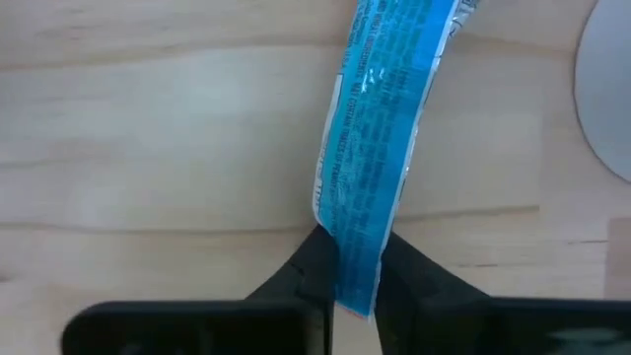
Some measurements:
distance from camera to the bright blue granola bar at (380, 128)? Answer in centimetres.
7.9

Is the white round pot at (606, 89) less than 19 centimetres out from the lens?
yes

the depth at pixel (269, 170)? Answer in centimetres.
11.1

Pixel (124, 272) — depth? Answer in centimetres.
10.9

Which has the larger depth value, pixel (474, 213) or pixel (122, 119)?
pixel (474, 213)

